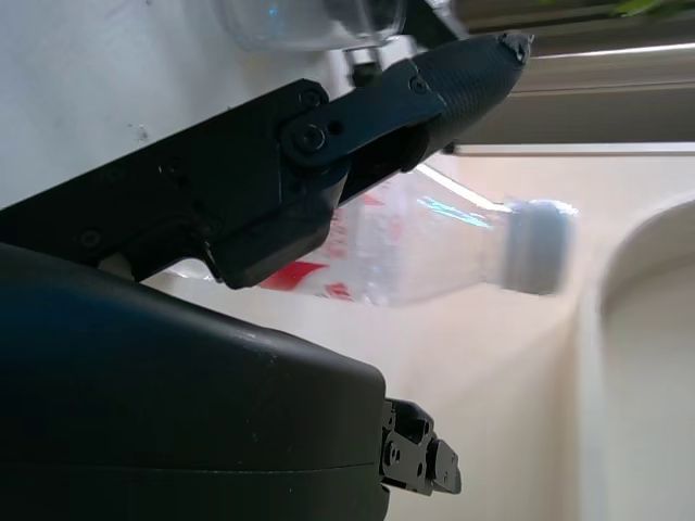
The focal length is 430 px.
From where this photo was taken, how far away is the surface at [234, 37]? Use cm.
24.3cm.
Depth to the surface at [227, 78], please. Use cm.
24.2cm.
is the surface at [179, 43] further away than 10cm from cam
Yep.
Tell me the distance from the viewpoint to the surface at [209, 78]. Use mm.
230mm.
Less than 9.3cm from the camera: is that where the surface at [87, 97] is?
Nope.
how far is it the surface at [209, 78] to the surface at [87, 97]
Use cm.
7.3cm.
